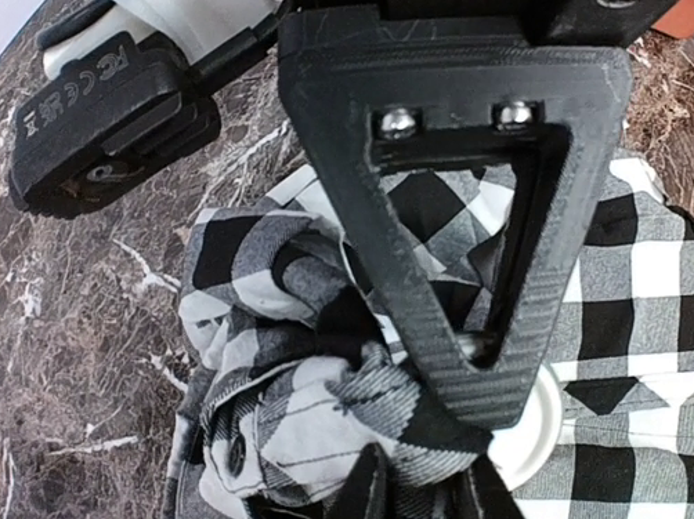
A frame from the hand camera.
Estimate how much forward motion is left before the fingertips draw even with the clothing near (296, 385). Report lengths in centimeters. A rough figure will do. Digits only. 2
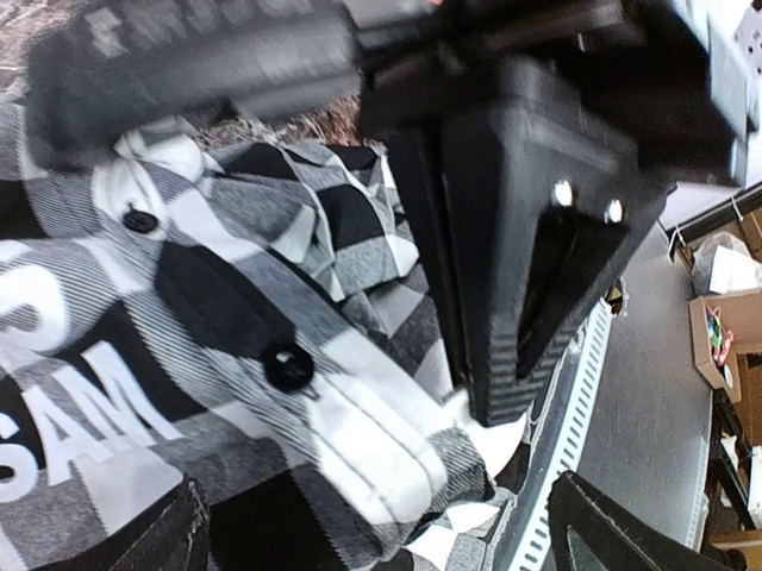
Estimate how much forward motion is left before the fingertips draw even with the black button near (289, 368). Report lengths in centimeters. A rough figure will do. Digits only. 1
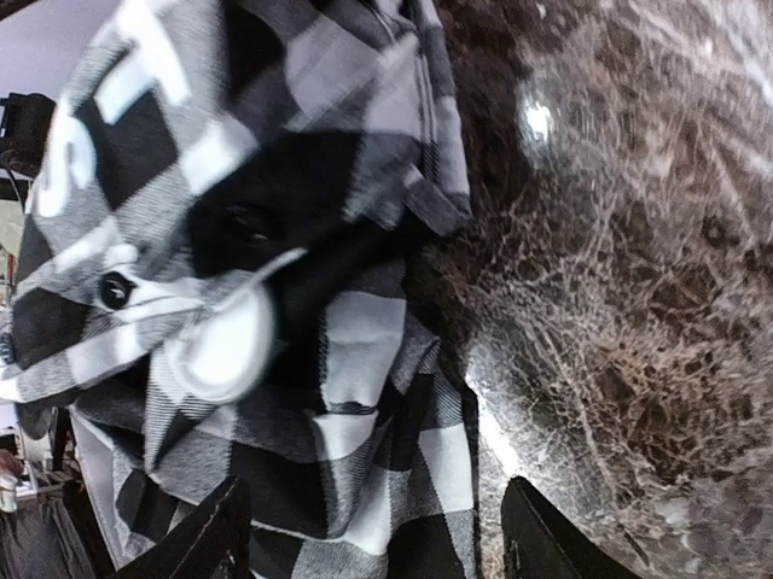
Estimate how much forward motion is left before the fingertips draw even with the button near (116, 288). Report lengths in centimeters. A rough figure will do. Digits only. 4
